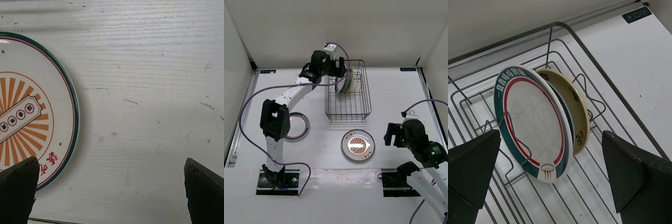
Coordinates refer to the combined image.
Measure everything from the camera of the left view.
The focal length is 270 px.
Query: I need the approach-axis distance from the fingertips to the sunburst plate @ (4, 113). Answer in centimetres. Roughly is fine.
Result: 12 cm.
Query: Align with the sunburst plate @ (4, 113): left or right?
Result: Left.
